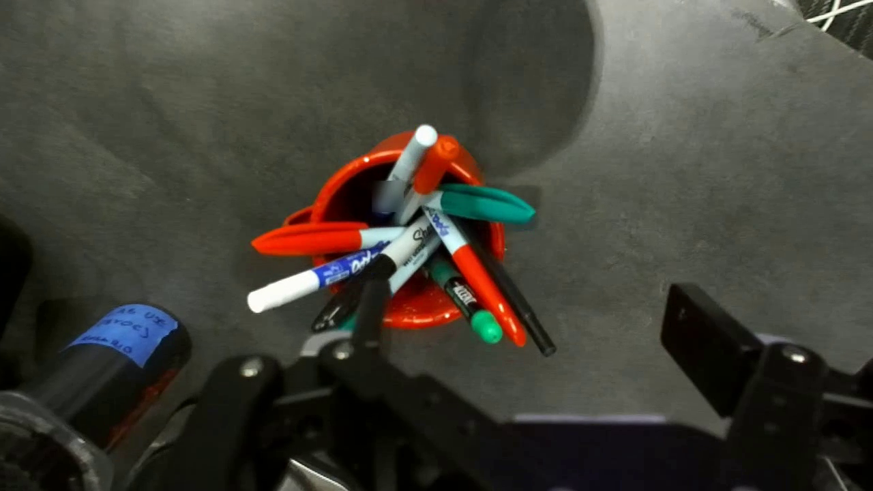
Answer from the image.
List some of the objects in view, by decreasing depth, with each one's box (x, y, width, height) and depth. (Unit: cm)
marker pen: [423, 254, 80, 90], 25.3 cm
marker pen: [338, 235, 103, 95], 25.0 cm
red mug: [285, 132, 220, 197], 24.9 cm
marker pen: [312, 216, 122, 116], 24.8 cm
marker pen: [374, 125, 64, 93], 23.7 cm
marker pen: [247, 242, 141, 71], 21.8 cm
marker pen: [423, 207, 103, 139], 21.6 cm
marker pen: [252, 226, 152, 30], 21.2 cm
marker pen: [423, 183, 112, 41], 20.6 cm
marker pen: [394, 135, 66, 90], 17.9 cm

